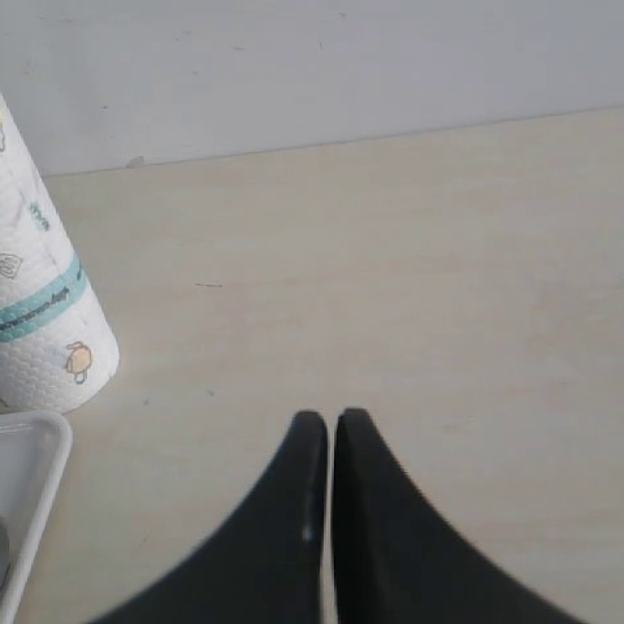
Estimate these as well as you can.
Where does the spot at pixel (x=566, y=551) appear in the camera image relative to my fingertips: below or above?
The spot at pixel (x=566, y=551) appears below the fingertips in the camera image.
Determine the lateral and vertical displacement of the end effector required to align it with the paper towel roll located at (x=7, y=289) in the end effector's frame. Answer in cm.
To line the gripper up with the paper towel roll located at (x=7, y=289) in its own frame, it should move 17.1 cm left and 4.9 cm down.
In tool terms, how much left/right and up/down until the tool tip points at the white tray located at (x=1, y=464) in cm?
Move 18.7 cm left and 15.3 cm down to align with the white tray located at (x=1, y=464).
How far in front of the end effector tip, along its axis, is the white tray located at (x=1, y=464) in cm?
I'd say 21.0 cm.
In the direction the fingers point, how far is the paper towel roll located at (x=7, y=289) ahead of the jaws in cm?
It's 21.9 cm.
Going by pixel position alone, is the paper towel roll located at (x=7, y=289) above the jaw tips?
Yes.
